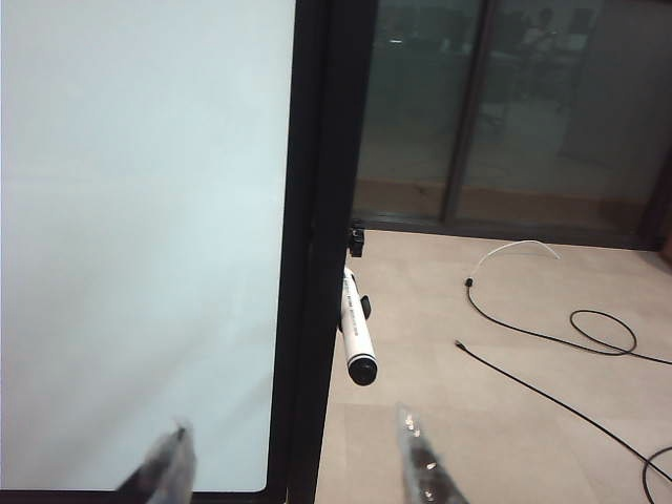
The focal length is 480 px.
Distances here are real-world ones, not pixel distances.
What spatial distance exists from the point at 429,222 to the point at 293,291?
2.20m

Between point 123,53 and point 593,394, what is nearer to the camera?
point 123,53

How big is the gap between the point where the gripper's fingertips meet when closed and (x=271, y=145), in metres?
0.18

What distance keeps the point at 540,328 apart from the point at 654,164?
46.87 inches

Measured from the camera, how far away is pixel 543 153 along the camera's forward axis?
2.28 metres

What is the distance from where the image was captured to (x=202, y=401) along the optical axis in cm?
31.7

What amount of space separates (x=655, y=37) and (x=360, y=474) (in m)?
2.17

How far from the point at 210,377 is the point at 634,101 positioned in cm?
247.5

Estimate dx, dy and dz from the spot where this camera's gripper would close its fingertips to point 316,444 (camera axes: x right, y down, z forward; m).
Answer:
(-0.008, 0.095, 0.230)

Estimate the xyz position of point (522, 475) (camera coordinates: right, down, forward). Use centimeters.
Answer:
(44.7, 55.7, 118.9)

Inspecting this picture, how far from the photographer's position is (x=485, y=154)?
227.2 centimetres

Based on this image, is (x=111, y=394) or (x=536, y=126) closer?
(x=111, y=394)

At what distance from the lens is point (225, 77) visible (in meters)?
0.23

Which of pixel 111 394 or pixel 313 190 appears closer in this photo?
pixel 313 190

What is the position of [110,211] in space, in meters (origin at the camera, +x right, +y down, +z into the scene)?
(-0.122, -0.021, 0.253)

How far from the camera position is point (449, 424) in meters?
1.31

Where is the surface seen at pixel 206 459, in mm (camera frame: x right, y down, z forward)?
(-97, 149, 341)

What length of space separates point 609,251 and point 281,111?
270.3cm

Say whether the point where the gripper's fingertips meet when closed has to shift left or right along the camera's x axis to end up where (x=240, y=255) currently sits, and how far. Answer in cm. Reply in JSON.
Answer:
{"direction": "left", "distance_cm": 4.9}

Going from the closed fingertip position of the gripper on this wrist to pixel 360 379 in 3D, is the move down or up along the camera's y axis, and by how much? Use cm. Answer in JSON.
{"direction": "down", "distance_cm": 2.7}

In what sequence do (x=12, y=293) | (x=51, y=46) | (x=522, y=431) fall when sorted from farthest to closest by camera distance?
1. (x=522, y=431)
2. (x=12, y=293)
3. (x=51, y=46)

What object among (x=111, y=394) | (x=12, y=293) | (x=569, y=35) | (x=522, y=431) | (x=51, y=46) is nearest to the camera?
(x=51, y=46)

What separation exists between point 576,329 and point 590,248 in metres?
0.89

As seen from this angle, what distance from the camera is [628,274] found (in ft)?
7.53

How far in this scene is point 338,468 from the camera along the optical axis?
115.4 cm

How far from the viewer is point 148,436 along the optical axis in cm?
32.6

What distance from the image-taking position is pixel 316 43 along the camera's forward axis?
8.71 inches
